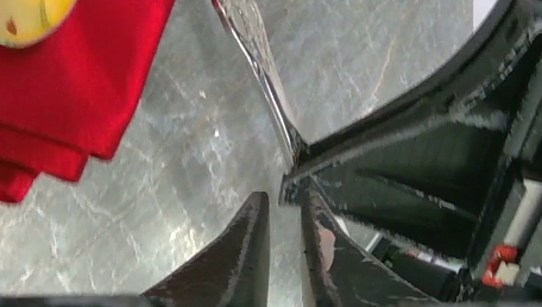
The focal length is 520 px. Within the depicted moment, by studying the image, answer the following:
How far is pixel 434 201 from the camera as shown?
0.653ft

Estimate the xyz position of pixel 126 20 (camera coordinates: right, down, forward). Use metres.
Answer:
(-0.051, -0.047, 0.183)

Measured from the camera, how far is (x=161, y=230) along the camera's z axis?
0.832ft

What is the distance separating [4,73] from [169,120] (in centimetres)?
9.6

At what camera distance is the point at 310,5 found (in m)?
0.310

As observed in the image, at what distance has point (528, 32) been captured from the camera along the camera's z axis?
148mm

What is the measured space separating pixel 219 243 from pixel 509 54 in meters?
0.108

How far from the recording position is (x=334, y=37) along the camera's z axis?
0.339 meters

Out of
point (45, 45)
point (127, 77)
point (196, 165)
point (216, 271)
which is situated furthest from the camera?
point (196, 165)

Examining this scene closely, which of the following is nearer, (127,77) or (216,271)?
(216,271)

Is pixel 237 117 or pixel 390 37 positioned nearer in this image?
pixel 237 117

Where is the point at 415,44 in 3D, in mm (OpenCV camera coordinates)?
(128, -96, 447)

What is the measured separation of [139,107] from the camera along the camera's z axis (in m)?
0.226

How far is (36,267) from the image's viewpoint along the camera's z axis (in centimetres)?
20.5

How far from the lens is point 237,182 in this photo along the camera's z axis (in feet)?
0.956

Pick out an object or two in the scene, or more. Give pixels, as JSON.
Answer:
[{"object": "ornate handle", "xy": [235, 5]}]

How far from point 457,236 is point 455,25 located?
0.375 m

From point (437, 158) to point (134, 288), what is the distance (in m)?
0.152
